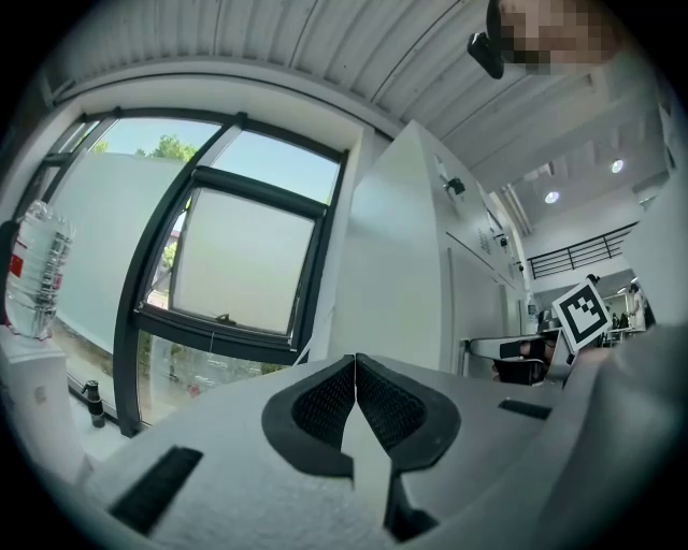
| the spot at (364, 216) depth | 53 centimetres |
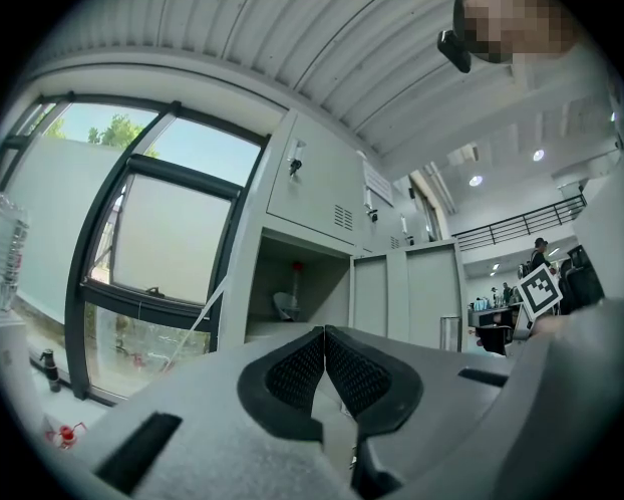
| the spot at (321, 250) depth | 37 centimetres |
